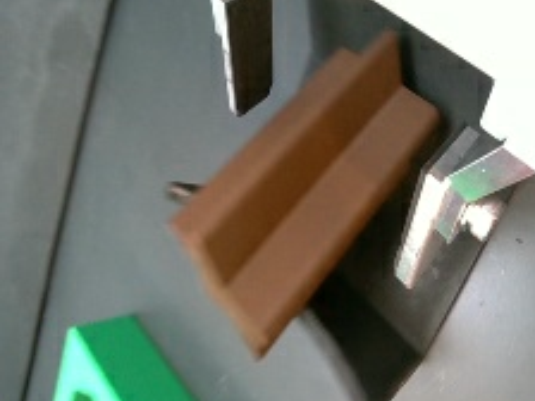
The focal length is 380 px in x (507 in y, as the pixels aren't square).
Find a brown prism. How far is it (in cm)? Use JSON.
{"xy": [266, 232], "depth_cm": 13.0}
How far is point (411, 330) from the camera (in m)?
0.184
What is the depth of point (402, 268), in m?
0.135
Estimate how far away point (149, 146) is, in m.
0.303
